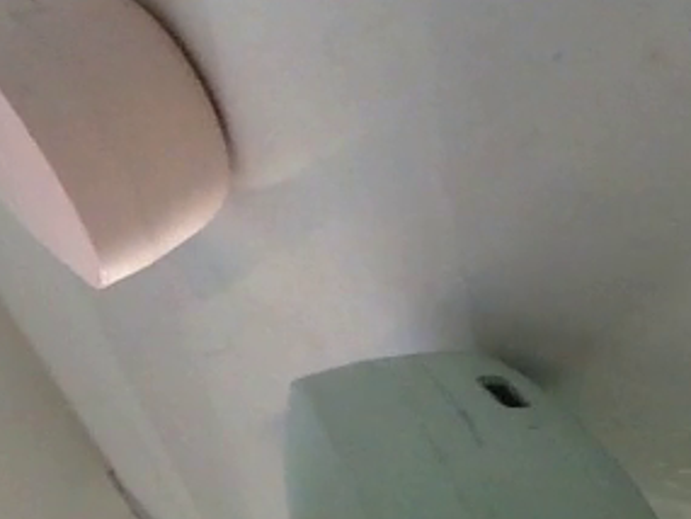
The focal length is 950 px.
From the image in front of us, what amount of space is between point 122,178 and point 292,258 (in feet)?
0.092

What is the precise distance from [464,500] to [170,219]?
0.241ft

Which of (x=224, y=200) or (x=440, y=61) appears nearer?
(x=440, y=61)

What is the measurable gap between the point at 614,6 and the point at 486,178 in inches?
1.06

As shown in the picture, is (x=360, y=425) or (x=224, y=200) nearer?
(x=360, y=425)

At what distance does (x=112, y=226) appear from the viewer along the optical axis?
12.7 cm

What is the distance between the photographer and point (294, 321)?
159mm

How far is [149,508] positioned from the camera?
0.679m

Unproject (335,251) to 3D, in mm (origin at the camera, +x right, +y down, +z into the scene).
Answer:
(-1, -1, 126)

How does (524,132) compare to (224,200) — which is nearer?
(524,132)

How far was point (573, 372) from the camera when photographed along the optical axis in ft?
0.303

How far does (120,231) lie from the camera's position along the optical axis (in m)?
0.128

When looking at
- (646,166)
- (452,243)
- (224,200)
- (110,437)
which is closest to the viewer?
(646,166)

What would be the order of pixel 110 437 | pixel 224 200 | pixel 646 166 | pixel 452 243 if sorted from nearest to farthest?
pixel 646 166 < pixel 452 243 < pixel 224 200 < pixel 110 437

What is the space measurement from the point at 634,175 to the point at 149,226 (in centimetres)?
7.8

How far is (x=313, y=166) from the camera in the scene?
11.7 cm

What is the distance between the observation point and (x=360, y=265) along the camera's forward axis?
0.122m

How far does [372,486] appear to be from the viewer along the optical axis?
0.074 metres

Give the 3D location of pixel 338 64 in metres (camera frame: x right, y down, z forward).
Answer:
(-0.001, -0.020, 0.098)

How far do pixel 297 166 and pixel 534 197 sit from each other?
0.046 m

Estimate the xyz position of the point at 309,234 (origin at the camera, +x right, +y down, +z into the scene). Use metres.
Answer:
(-0.005, -0.003, 0.131)

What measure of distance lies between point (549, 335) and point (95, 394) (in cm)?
45.3

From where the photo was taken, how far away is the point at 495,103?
7.9 cm
